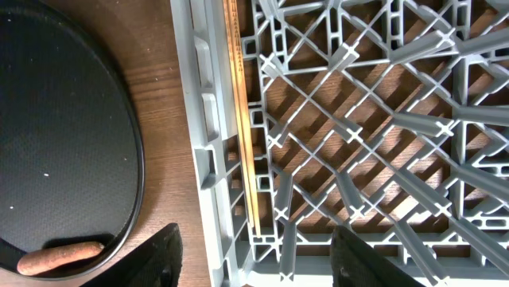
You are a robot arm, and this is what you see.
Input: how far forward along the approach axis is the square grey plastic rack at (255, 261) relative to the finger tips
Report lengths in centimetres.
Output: 13.5 centimeters.
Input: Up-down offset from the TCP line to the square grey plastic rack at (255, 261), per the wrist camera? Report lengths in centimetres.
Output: Down 16.9 centimeters.
